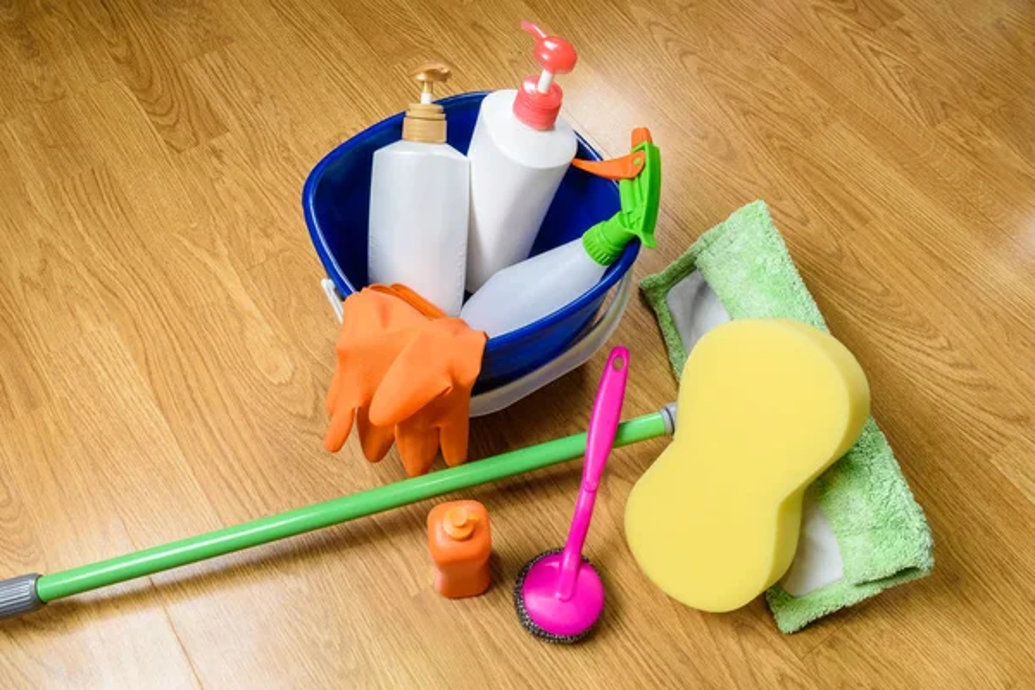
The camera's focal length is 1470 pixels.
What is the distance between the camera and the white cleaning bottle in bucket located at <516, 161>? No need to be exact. 1161mm
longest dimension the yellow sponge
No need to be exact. 242mm
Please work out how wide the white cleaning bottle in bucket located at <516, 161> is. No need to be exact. 77mm
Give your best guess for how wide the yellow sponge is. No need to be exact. 113mm
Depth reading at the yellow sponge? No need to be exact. 1165mm
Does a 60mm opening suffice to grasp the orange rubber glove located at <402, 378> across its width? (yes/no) no
